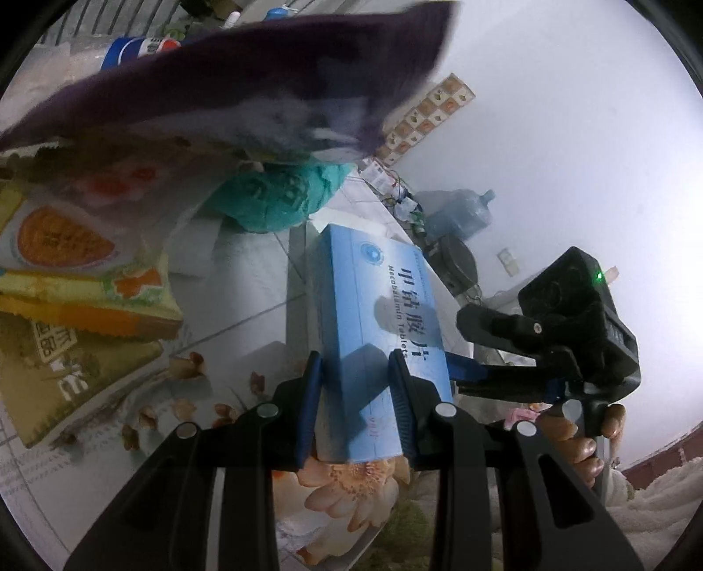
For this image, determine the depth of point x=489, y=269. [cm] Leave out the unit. 152.9
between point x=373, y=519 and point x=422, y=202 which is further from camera point x=422, y=202
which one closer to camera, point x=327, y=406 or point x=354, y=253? point x=327, y=406
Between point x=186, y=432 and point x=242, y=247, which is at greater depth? point x=242, y=247
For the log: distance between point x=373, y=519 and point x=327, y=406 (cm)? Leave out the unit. 7.8
